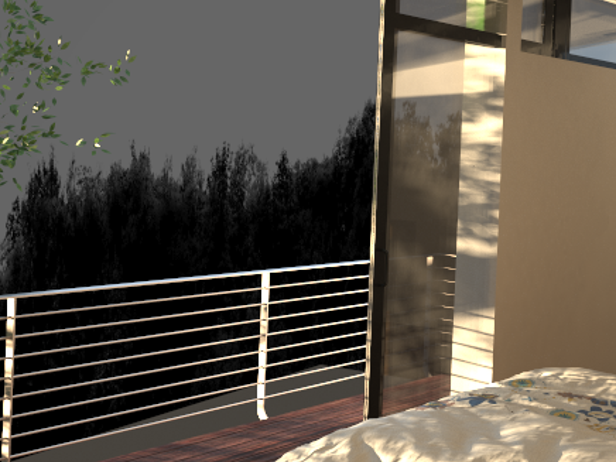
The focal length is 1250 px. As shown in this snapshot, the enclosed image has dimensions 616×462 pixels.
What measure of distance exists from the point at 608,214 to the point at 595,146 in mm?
468

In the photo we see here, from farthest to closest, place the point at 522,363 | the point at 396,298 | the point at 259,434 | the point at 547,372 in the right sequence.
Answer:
1. the point at 522,363
2. the point at 259,434
3. the point at 396,298
4. the point at 547,372

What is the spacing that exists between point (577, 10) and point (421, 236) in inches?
84.2

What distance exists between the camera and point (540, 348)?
683 centimetres

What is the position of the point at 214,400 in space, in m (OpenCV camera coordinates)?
(-2.91, 5.31, 40.14)

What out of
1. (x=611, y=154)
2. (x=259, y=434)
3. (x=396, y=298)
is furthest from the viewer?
(x=611, y=154)

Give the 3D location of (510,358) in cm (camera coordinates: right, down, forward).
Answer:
(107, 67, 656)

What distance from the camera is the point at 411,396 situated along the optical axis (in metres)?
5.85

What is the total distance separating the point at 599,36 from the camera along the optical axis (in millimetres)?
7419

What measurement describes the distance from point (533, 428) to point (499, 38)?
2.95m

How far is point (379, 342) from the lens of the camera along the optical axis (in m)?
5.58

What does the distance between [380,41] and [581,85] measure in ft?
6.64

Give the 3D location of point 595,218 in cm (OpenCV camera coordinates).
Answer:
(171, -7, 732)

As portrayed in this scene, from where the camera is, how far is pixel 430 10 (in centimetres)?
574

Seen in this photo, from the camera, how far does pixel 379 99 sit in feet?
17.9

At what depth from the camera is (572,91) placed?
695cm

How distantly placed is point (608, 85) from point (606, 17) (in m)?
0.46

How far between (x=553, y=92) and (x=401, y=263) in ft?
5.47

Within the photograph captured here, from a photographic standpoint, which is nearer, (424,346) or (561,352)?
(424,346)

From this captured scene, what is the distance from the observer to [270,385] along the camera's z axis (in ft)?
138

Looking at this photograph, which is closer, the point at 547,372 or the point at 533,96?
the point at 547,372

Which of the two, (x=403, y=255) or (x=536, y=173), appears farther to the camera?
(x=536, y=173)

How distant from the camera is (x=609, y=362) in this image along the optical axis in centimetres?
763
